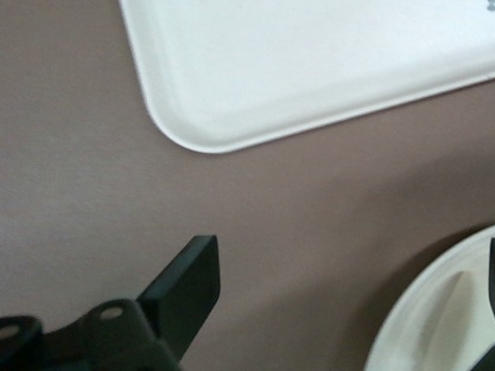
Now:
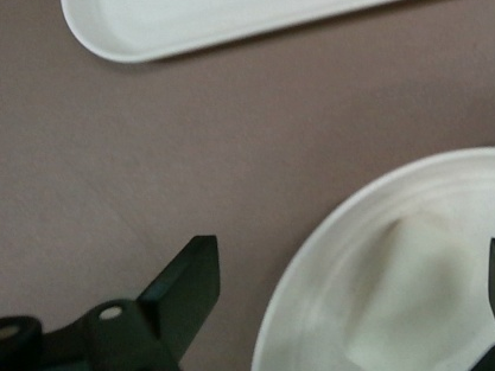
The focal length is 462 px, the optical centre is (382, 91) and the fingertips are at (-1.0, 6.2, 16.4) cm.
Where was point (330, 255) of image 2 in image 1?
[406, 311]
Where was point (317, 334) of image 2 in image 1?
out of view
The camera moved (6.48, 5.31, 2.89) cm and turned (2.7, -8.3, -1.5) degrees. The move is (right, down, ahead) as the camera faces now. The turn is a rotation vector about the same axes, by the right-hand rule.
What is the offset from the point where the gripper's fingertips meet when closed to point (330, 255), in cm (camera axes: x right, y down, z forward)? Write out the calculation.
Same point in image 1: (406, 311)
Lens distortion: small
Without the rotation = (406, 311) rotated by (-2.7, 8.3, 1.5) degrees = (469, 344)
Shift in x = 469 - 330 = 139 px
Pixels from centre = 469 - 382 = 87 px
Depth = (focal length * move right - pixels from centre * move ahead) / shift = (462 * 6.48 - 87 * 2.89) / 139 = (2993.76 - 251.43) / 139 = 2742.33 / 139 = 19.7 cm
Right of the camera = (x - centre x) * depth / focal length = (330 - 382) * 19.7 / 462 = -2.2 cm
Down from the camera = (y - centre y) * depth / focal length = (255 - 91) * 19.7 / 462 = 7.0 cm
Offset = (right, down, depth) - fingertips = (-2.2, 7.0, 19.7) - (-1.0, 6.2, 16.4) = (-1.2, 0.8, 3.3) cm
Is that point where the fingertips would close? no
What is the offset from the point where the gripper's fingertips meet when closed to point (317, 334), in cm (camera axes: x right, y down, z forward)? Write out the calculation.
Same point in image 1: out of view, so can't triangulate
Estimated depth ≈ 19.6 cm
Right of the camera = (x - centre x) * depth / focal length = (317 - 382) * 19.6 / 462 = -2.8 cm
Down from the camera = (y - centre y) * depth / focal length = (334 - 91) * 19.6 / 462 = 10.3 cm
Offset = (right, down, depth) - fingertips = (-2.8, 10.3, 19.6) - (-1.0, 6.2, 16.4) = (-1.8, 4.1, 3.2) cm
Is that point where the fingertips would close? no
